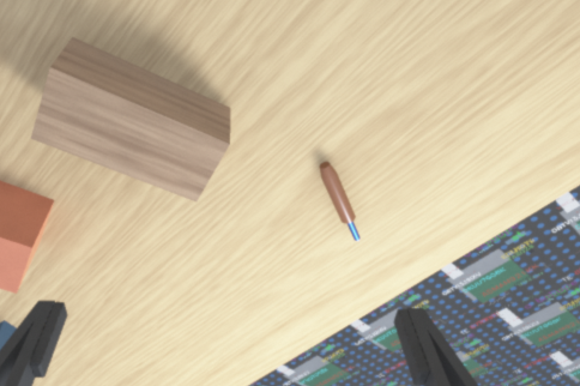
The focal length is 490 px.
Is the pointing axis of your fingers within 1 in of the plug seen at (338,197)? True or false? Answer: false
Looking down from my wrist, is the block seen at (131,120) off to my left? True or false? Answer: true
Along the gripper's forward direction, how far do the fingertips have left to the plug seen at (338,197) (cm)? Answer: ~13.4 cm
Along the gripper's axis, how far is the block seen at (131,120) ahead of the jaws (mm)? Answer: ~106 mm
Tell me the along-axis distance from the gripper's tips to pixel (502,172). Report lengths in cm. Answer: ~14.3 cm
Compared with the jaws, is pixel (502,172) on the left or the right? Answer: right
